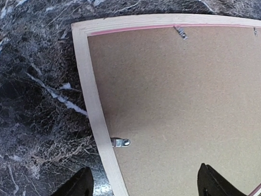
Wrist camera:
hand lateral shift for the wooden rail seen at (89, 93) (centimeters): 5 left
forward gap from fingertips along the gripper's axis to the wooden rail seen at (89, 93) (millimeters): 71
